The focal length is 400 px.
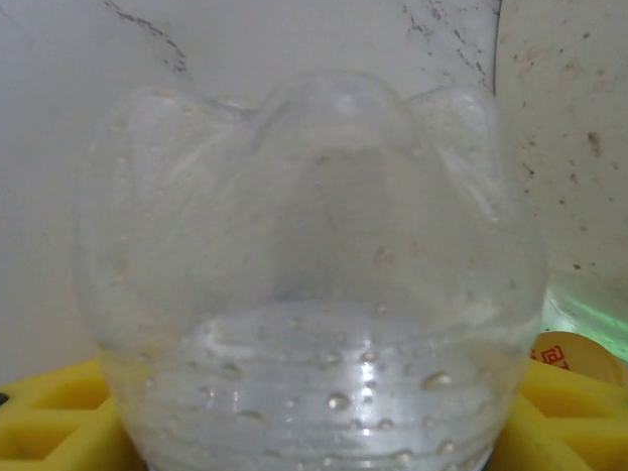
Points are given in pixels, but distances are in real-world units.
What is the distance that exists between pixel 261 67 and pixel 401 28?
0.04m

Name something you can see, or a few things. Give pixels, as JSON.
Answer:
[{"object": "clear bottle", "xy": [315, 275]}]

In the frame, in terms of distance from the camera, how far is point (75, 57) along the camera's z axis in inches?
2.99

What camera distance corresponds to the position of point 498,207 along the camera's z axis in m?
0.12

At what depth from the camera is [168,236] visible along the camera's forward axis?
0.08 meters

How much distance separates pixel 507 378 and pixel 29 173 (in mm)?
98

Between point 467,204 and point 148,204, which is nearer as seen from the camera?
point 148,204

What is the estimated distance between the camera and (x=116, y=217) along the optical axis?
0.268 feet

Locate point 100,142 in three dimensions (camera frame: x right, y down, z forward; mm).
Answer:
(-43, -19, 79)

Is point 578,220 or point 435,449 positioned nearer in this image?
point 435,449

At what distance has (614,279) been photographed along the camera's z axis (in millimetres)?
100

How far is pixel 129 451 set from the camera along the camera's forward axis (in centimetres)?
6.3

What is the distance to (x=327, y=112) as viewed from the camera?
9.2 cm

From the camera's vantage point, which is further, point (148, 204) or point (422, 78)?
point (422, 78)

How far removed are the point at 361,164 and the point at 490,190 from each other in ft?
0.15

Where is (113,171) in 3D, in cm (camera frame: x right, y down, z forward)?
(-4.1, -1.3, 8.1)

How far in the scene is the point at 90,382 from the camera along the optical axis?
71 mm

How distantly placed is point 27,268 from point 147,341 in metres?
0.03
